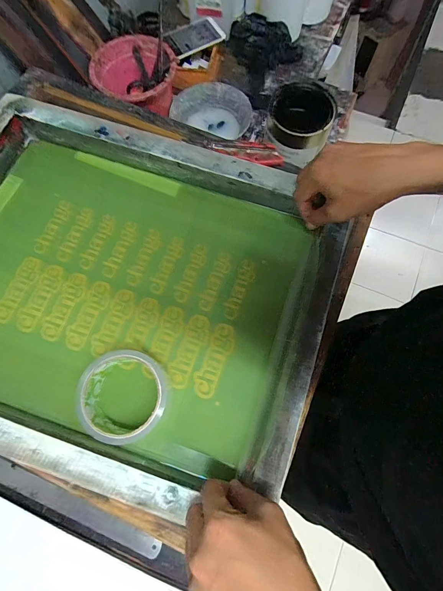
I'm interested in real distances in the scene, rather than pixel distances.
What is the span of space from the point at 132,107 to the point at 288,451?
52.9cm

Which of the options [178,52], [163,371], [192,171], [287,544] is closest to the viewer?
[287,544]

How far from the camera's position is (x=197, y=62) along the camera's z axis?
67.3 cm

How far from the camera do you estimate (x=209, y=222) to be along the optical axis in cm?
42.8

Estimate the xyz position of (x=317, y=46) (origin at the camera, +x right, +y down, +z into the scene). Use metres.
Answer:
(0.227, -0.587, 0.724)

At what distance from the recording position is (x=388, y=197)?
0.304 meters

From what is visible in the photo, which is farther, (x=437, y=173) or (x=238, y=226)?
(x=238, y=226)

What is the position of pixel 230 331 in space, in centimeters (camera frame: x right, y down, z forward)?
(1.1, 4.5, 38.3)

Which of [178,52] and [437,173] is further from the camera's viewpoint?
[178,52]

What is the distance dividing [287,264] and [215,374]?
0.171 metres

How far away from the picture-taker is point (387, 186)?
0.296 m

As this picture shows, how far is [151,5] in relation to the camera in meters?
0.755

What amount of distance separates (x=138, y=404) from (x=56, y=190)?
32.2 centimetres

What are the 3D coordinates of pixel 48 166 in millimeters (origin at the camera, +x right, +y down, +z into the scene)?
(-253, -189, 448)

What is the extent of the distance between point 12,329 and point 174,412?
226 millimetres

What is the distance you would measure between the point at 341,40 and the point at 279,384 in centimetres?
125.4

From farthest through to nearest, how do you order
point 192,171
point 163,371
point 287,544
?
point 192,171 → point 163,371 → point 287,544

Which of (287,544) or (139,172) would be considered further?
(139,172)

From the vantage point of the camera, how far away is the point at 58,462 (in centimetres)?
30.2

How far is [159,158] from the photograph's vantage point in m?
0.413

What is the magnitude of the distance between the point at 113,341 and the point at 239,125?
0.510 meters

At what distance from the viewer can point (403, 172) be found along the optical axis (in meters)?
0.287

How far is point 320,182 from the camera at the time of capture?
325 millimetres
